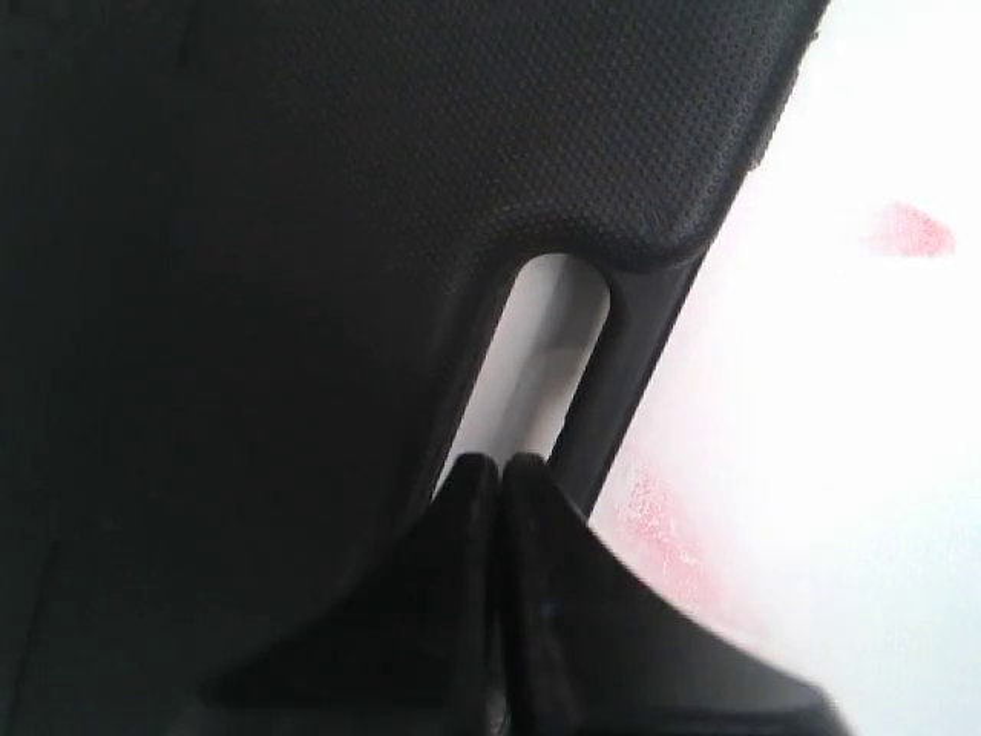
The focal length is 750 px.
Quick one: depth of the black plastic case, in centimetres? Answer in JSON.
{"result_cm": 15.9}

